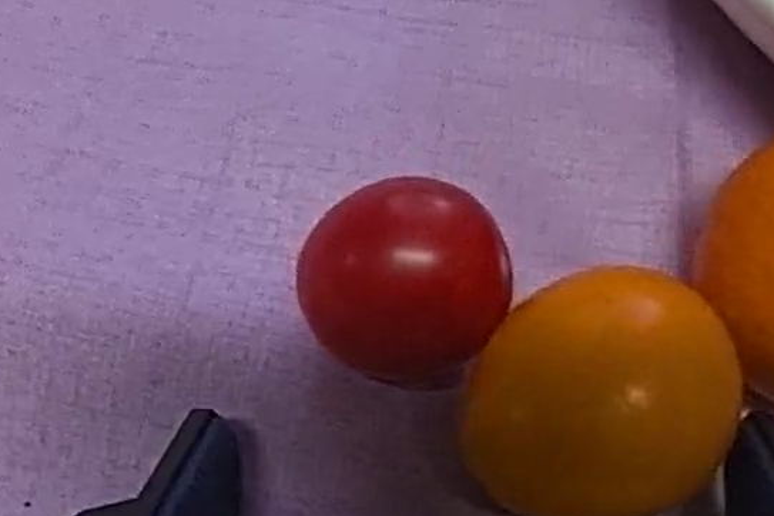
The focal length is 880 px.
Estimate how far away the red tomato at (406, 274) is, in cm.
12.1
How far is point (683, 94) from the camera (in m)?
0.163
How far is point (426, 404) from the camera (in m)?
0.128
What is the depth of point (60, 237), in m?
0.129
